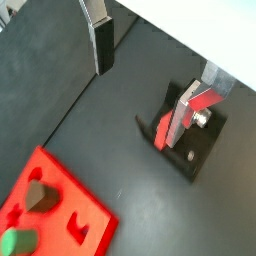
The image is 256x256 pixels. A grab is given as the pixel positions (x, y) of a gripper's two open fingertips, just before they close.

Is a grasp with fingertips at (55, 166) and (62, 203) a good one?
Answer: No

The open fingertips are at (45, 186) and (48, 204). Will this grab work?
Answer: No

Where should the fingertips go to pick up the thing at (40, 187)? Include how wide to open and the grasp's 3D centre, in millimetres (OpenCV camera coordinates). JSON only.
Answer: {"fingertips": [[39, 223], [50, 177]], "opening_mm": 64, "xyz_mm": [-152, 100, 295]}

